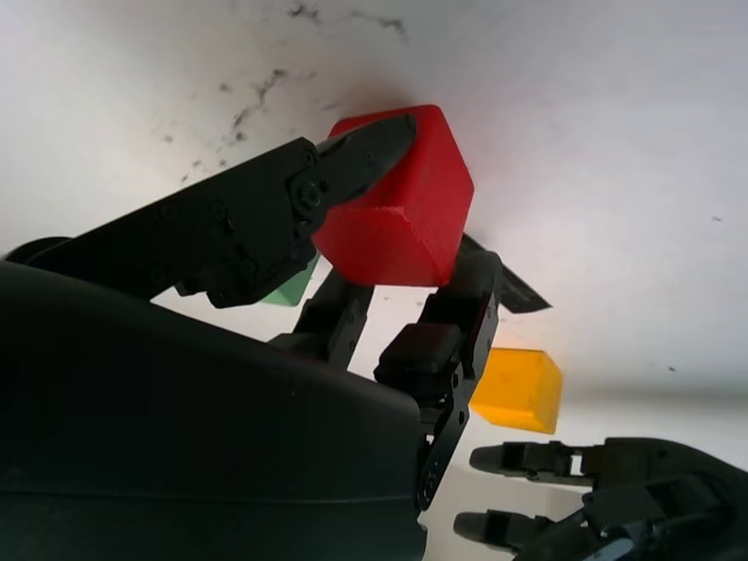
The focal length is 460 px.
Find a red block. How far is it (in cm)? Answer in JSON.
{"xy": [409, 199], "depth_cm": 12.5}
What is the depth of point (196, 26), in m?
0.162
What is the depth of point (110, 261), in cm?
6.7
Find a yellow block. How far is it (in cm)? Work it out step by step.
Position in the image: (518, 392)
Opposite edges: (511, 427), (524, 350)
Apparent span = √((524 - 511)² + (427 - 350)²) = 78 px
Actual span ≈ 5.6 cm
Distance = focal length × actual span / apparent span = 460 × 5.6 / 78 = 33.0 cm
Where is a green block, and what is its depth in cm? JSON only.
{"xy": [289, 295], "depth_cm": 24.6}
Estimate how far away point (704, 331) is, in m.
0.233
